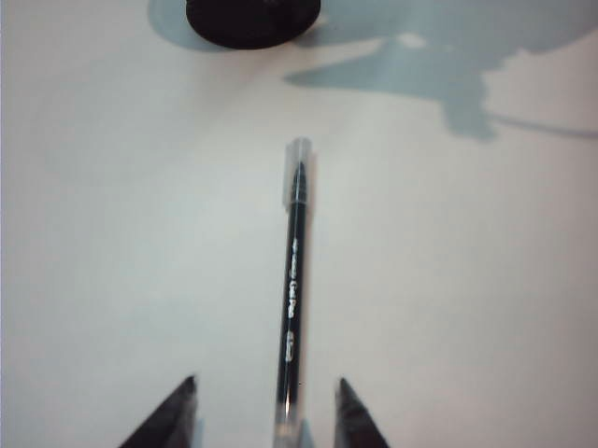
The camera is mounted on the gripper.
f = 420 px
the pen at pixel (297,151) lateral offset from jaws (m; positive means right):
0.003
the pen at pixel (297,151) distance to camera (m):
0.207
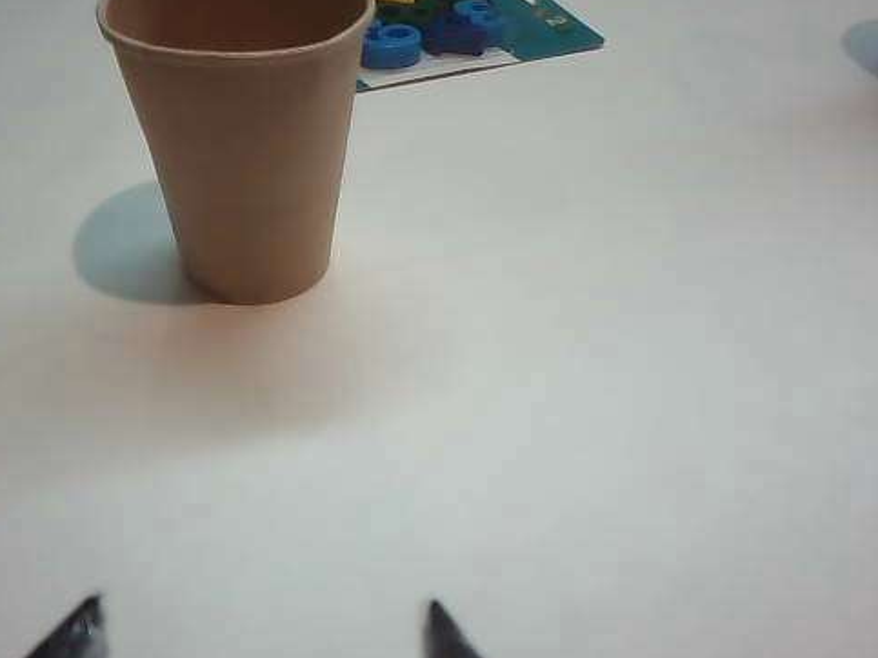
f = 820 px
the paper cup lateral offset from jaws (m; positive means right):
-0.021
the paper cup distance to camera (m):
0.234
